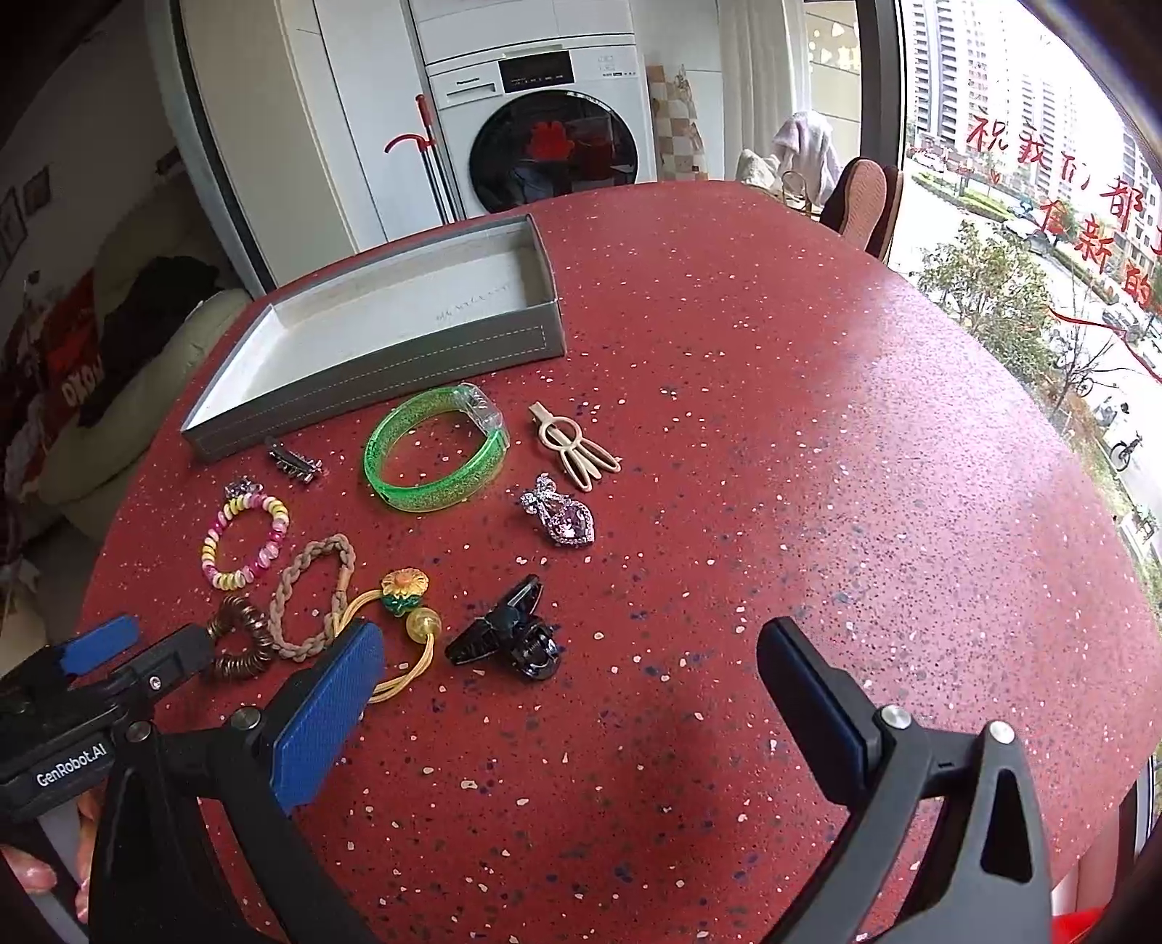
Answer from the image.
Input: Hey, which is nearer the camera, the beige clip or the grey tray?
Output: beige clip
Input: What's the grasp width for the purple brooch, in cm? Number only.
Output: 1.7
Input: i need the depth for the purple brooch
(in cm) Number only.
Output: 17.5
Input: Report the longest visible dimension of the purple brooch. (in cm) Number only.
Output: 3.2
